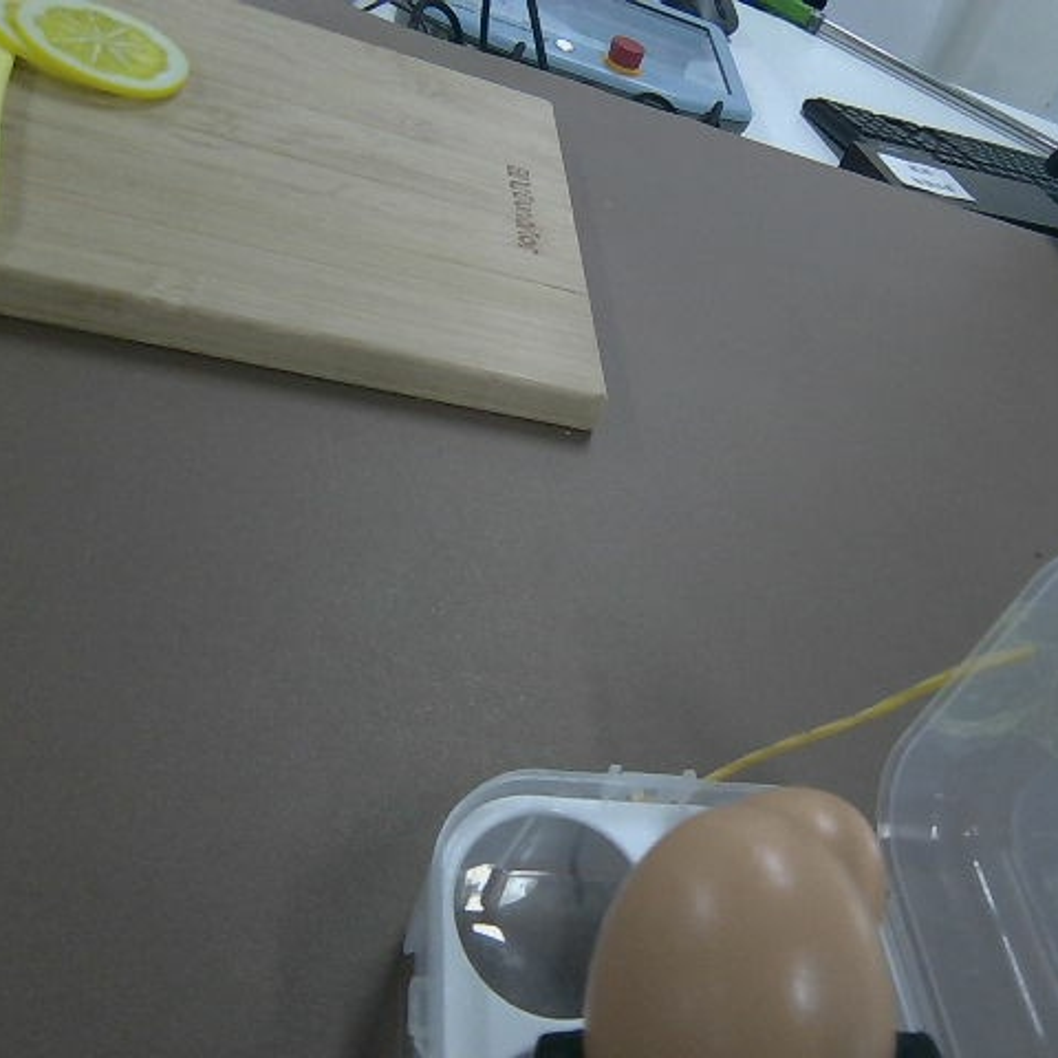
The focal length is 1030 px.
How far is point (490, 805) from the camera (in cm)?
21.2
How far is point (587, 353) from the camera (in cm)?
37.5
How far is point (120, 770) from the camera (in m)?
0.223
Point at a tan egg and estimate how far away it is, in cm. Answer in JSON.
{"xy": [737, 948], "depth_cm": 13.3}
